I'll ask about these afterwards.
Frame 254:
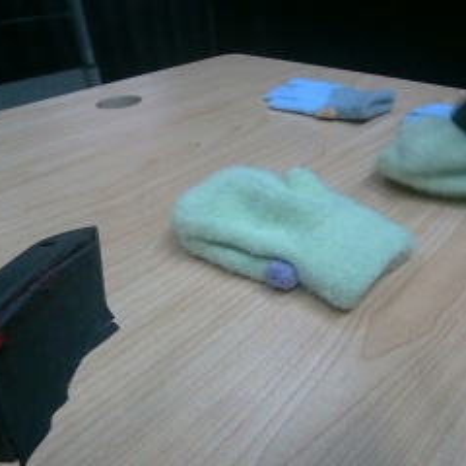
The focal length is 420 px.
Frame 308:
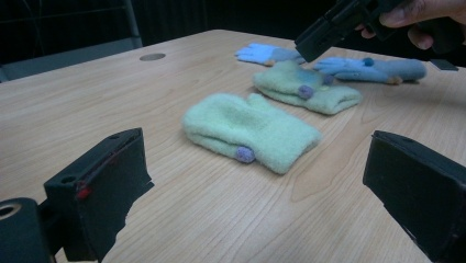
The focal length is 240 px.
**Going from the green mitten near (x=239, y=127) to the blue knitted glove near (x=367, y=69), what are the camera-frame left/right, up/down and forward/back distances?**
178 mm to the right / 82 mm up / 115 mm forward

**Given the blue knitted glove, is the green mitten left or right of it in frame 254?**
left

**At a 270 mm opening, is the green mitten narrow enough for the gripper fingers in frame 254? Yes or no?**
yes

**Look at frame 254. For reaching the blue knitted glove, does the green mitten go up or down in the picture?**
up

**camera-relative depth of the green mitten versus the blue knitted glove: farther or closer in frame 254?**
closer

